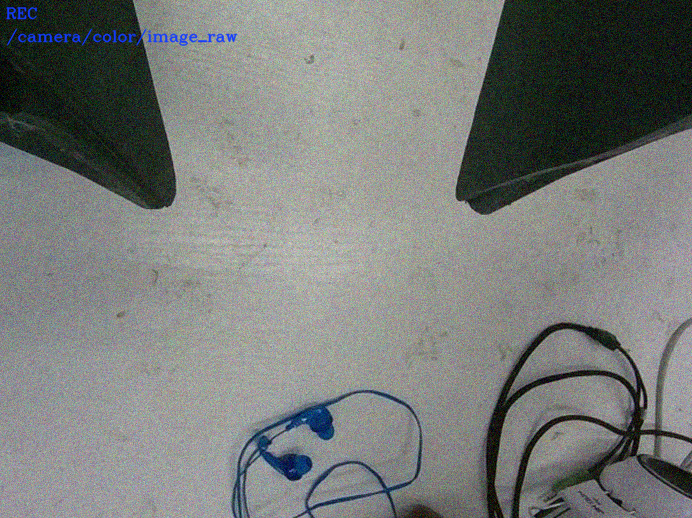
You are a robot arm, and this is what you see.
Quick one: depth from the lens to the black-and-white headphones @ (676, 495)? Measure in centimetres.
36.3 cm.
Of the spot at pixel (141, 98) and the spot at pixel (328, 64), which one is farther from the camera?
The spot at pixel (328, 64).
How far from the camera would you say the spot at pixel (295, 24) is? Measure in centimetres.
28.9 cm.
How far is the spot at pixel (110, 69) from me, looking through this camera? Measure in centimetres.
10.1 cm.
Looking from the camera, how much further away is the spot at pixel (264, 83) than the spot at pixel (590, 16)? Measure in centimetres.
20.0 cm.
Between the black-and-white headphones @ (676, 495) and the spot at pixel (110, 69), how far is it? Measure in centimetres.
43.7 cm.
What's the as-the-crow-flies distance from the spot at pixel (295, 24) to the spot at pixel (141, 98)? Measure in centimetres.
19.7 cm.
